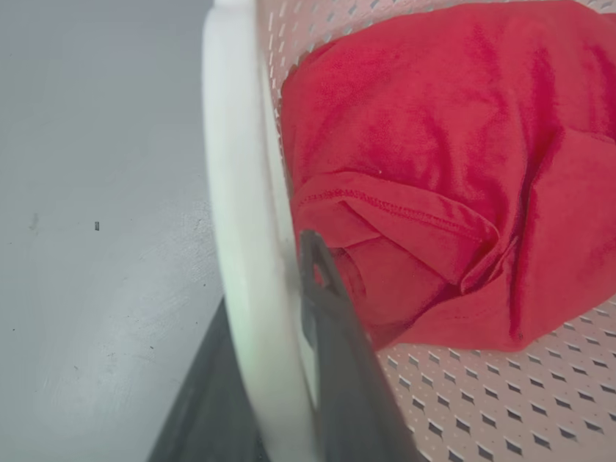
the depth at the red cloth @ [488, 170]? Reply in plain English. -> 10 inches or so.
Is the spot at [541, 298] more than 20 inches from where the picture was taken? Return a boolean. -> false
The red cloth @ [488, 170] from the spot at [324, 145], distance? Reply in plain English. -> About 4 inches apart.
